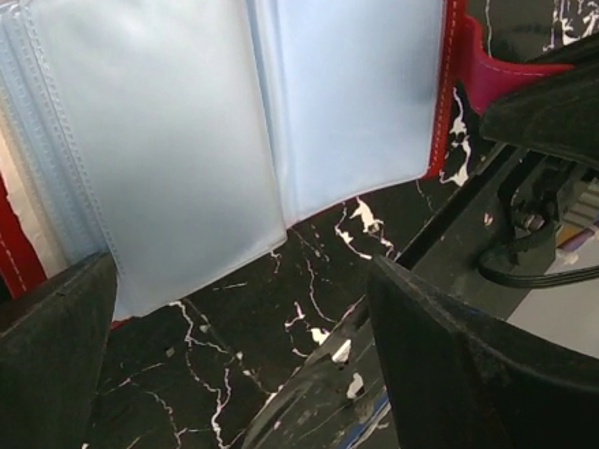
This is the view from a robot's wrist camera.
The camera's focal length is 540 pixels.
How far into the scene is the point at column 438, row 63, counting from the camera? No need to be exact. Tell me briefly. It's 0.18 meters away.
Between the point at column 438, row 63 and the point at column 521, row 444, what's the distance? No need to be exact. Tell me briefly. Straight line: 0.14 meters.
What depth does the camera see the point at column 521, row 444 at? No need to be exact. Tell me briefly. Approximately 0.07 meters.
